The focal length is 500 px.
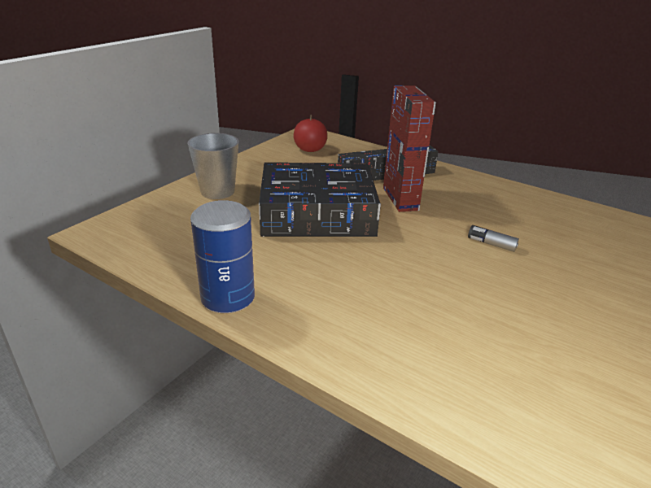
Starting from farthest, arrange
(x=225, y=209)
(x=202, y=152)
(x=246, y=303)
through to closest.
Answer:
(x=202, y=152), (x=246, y=303), (x=225, y=209)

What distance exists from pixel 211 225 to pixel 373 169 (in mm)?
451

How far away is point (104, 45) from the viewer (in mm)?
1024

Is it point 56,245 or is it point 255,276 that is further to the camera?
point 56,245

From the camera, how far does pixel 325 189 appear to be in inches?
30.15

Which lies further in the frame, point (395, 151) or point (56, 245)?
point (395, 151)

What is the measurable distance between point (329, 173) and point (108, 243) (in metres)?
0.350

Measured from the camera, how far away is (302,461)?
1330mm

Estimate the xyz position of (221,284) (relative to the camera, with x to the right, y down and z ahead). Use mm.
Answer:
(-118, 46, 574)

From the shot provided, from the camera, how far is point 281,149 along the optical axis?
104.7 centimetres

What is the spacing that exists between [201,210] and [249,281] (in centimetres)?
10.1

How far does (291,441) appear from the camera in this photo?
4.531 ft

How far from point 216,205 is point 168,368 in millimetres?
1083

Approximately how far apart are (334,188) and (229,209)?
24.1 cm

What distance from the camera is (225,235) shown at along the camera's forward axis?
1.775 ft

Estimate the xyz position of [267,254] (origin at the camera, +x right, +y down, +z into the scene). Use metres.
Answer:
(-0.082, 0.016, 0.712)

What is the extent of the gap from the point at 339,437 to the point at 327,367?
95.1cm

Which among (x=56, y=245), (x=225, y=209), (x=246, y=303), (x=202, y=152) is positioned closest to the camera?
(x=225, y=209)

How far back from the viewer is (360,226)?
0.752m

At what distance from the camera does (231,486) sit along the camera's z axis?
126.4 centimetres

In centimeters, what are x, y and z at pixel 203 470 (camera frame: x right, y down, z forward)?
(-31.3, 58.3, 129.9)

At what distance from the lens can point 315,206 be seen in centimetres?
73.0

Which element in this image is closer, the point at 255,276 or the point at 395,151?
the point at 255,276
